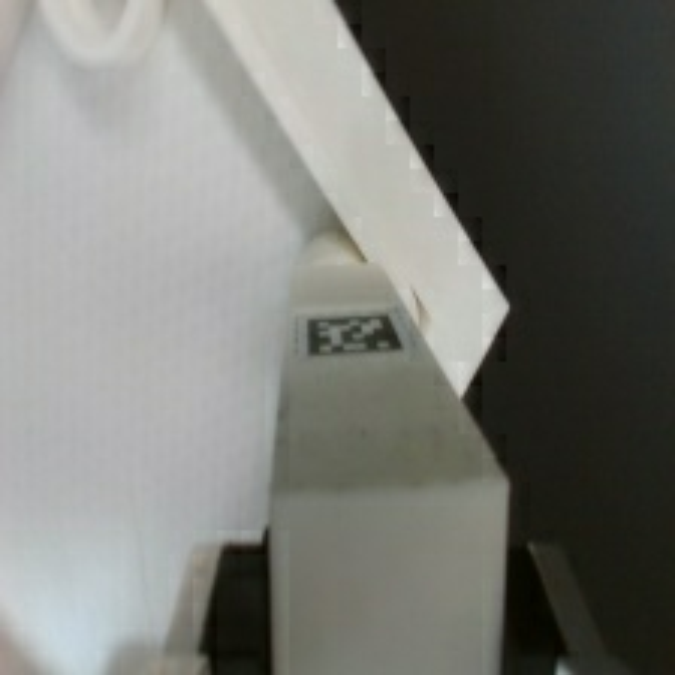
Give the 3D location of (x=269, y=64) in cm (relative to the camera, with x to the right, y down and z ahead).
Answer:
(-2.4, -4.9, 15.5)

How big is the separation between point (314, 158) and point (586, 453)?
14.7 cm

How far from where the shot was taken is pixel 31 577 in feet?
0.681

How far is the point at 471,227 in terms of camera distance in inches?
7.72

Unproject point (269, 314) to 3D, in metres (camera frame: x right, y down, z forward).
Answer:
(-0.030, -0.004, 0.195)

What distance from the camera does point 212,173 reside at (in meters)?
0.184

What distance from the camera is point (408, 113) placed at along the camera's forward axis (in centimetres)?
18.7

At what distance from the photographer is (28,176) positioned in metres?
0.180

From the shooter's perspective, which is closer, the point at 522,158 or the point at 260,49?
the point at 260,49

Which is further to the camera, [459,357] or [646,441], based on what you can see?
[646,441]

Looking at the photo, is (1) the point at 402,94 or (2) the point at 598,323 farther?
(2) the point at 598,323

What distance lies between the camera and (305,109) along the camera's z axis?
0.520 ft

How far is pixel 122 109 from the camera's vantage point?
0.178 meters

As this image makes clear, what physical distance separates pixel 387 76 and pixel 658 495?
0.553 feet

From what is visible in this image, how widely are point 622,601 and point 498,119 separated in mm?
149

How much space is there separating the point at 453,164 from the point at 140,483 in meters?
0.151

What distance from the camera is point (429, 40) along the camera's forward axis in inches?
7.20

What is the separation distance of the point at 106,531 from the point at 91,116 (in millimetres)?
98

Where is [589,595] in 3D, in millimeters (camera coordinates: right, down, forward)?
(119, 71, 231)

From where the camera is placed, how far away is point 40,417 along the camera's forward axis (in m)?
0.196

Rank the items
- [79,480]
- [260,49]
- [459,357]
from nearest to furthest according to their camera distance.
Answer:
[260,49], [459,357], [79,480]

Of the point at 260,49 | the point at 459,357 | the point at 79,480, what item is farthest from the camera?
the point at 79,480

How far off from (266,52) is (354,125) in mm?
31
